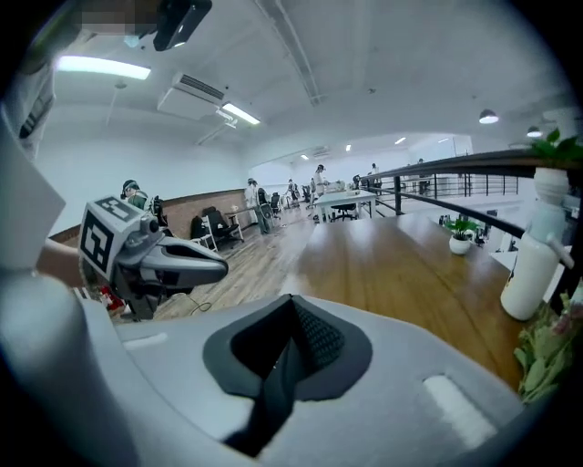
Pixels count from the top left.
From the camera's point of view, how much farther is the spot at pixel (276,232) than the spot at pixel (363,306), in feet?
11.1
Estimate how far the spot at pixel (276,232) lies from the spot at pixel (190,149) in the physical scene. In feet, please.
10.3
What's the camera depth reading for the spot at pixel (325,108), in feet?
10.0
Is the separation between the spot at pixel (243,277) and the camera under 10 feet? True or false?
True
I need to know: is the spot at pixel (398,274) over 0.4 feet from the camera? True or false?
True
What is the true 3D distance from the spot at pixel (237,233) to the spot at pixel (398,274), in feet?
13.7
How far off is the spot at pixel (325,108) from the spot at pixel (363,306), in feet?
15.0
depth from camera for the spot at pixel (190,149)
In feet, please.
9.0
